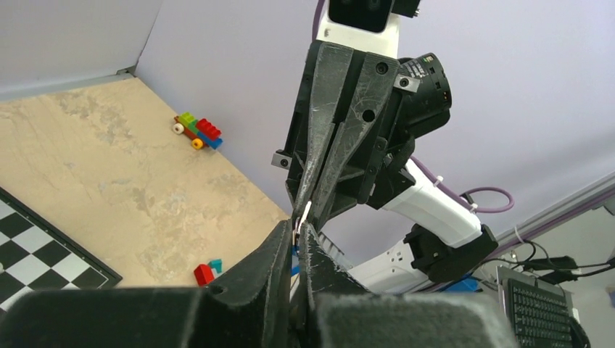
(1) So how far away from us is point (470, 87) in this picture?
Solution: 0.670 meters
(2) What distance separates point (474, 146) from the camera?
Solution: 0.716 meters
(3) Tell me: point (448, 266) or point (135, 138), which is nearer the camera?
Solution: point (448, 266)
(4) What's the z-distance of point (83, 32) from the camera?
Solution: 0.679 meters
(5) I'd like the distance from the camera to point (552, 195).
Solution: 0.701 meters
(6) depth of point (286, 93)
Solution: 0.796 meters
